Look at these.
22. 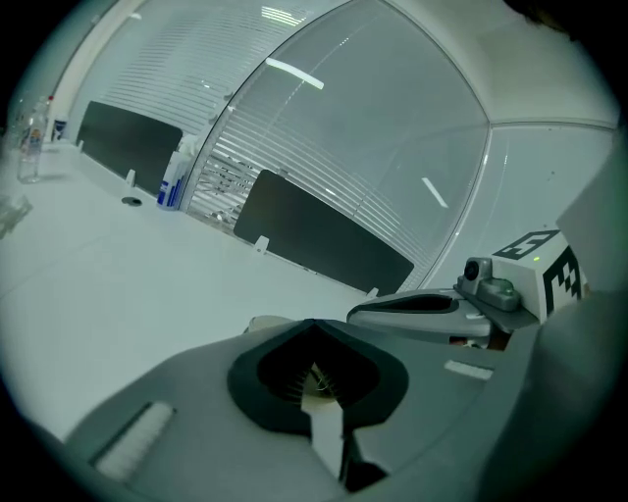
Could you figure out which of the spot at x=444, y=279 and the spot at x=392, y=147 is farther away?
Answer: Of the two, the spot at x=444, y=279 and the spot at x=392, y=147, the farther is the spot at x=444, y=279.
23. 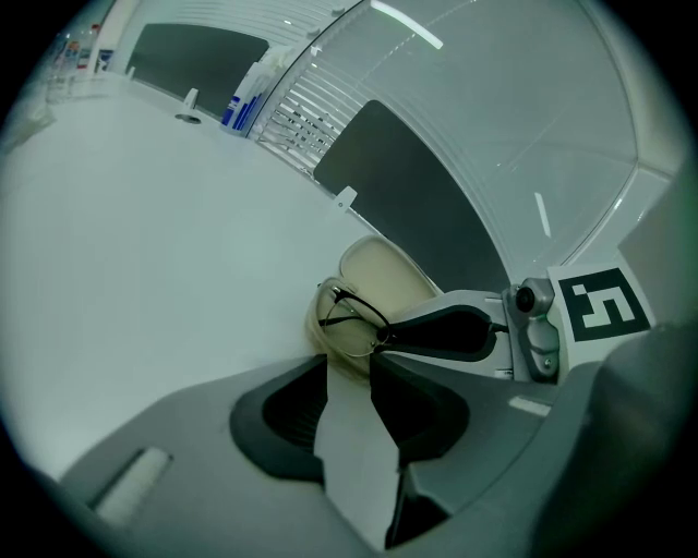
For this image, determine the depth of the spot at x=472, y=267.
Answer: The camera is separated from the spot at x=472, y=267 by 0.478 m.
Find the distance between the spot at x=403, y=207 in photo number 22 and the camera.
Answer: The scene depth at the spot at x=403, y=207 in photo number 22 is 0.592 m.
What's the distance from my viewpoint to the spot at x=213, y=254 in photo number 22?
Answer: Measured from the camera, the spot at x=213, y=254 in photo number 22 is 0.339 m away.
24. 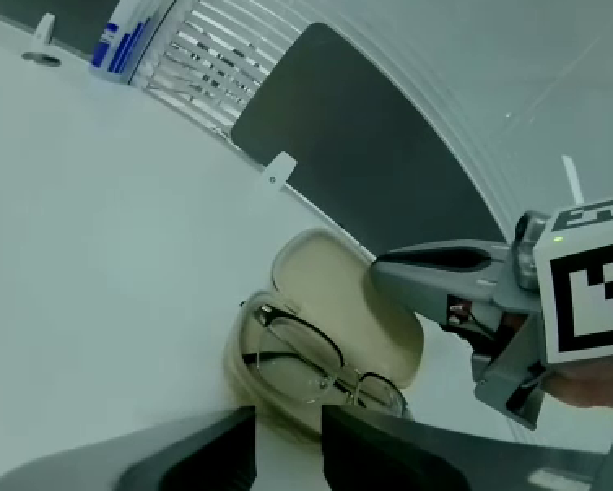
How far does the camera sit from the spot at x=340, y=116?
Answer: The depth of the spot at x=340, y=116 is 0.384 m.
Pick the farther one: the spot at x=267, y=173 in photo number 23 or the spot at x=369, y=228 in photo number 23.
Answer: Of the spot at x=267, y=173 in photo number 23 and the spot at x=369, y=228 in photo number 23, the camera is farther from the spot at x=369, y=228 in photo number 23.
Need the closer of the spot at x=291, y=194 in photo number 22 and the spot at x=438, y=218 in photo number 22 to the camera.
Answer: Of the spot at x=291, y=194 in photo number 22 and the spot at x=438, y=218 in photo number 22, nearest the camera position is the spot at x=291, y=194 in photo number 22.
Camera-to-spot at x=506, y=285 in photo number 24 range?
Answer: From the lens, the spot at x=506, y=285 in photo number 24 is about 0.129 m away.
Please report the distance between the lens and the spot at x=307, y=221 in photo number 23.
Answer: The scene depth at the spot at x=307, y=221 in photo number 23 is 0.252 m.
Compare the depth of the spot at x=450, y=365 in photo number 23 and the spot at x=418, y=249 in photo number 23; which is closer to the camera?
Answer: Comparing how far the spot at x=450, y=365 in photo number 23 and the spot at x=418, y=249 in photo number 23 are from the camera, the nearer is the spot at x=450, y=365 in photo number 23.
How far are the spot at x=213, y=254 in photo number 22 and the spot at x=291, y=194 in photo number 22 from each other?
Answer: The 3D distance between the spot at x=213, y=254 in photo number 22 and the spot at x=291, y=194 in photo number 22 comes to 0.287 m.
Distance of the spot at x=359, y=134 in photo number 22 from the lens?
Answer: From where the picture was taken, the spot at x=359, y=134 in photo number 22 is about 0.457 m away.
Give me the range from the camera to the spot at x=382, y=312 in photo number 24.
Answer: Seen from the camera, the spot at x=382, y=312 in photo number 24 lies at a depth of 0.205 m.
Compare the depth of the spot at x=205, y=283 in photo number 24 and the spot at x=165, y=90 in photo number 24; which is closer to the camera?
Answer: Of the two, the spot at x=205, y=283 in photo number 24 and the spot at x=165, y=90 in photo number 24, the one nearest the camera is the spot at x=205, y=283 in photo number 24.
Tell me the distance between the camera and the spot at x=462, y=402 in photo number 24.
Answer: The distance from the camera to the spot at x=462, y=402 in photo number 24 is 0.332 m.
